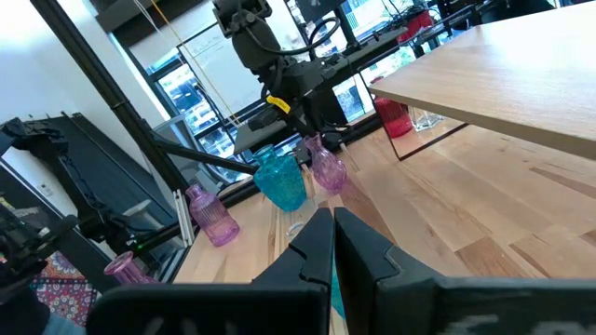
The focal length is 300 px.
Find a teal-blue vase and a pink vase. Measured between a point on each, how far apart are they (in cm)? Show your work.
Teal-blue vase: at (277, 176), depth ≈ 55.6 cm
Pink vase: at (330, 172), depth ≈ 55.6 cm
Gap in the image plane ≈ 9.6 cm
Depth gap = 55.6 − 55.6 = 0.0 cm
Distance = √(gap in the image plane² + depth gap²) = √(9.6² + 0.0²) = 9.6 cm
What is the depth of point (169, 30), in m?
3.109
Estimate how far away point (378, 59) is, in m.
1.106
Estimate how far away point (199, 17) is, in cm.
306.8
